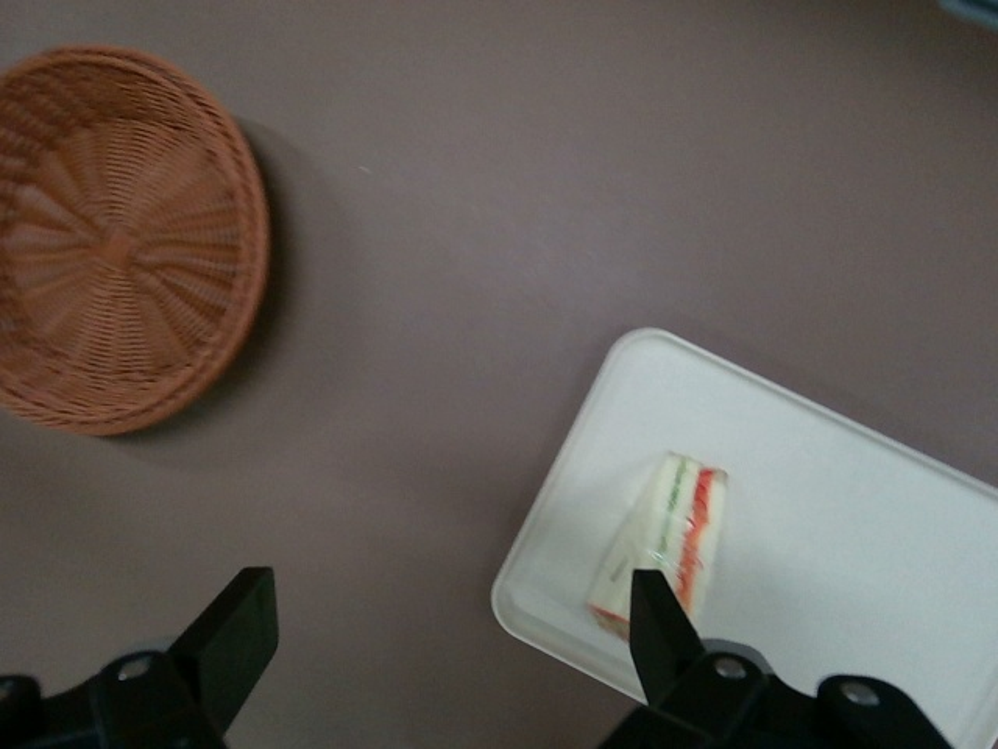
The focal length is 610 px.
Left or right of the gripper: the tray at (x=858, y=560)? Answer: right
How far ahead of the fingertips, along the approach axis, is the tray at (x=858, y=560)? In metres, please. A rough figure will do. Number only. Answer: 0.27
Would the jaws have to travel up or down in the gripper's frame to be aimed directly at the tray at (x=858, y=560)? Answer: down
